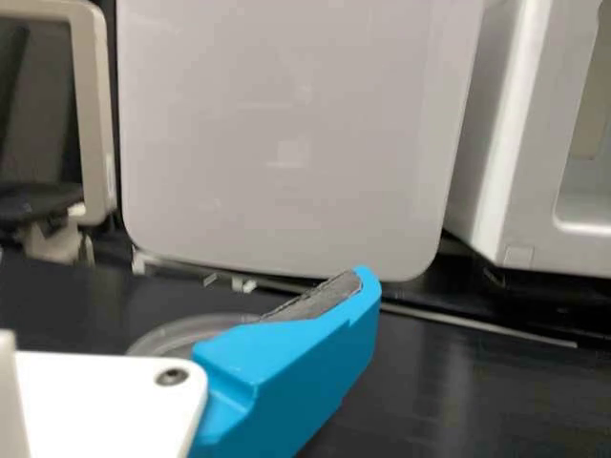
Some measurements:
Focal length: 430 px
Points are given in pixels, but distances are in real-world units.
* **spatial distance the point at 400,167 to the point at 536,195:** 9.4 cm
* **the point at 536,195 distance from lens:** 29.8 cm
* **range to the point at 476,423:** 20.4 cm
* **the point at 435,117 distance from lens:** 31.3 cm
